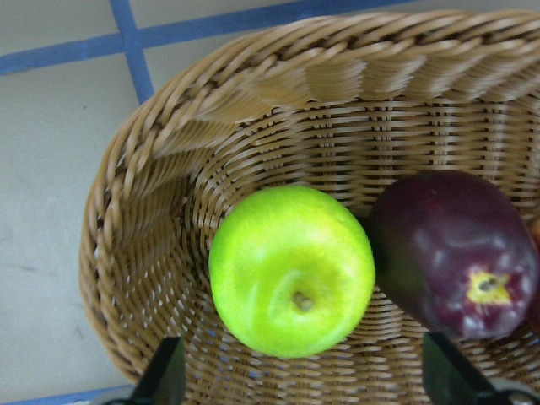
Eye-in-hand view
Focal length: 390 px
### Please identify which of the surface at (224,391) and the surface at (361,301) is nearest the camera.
The surface at (361,301)

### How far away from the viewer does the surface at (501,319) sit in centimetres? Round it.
About 17 centimetres

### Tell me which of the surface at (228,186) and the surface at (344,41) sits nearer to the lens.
The surface at (344,41)

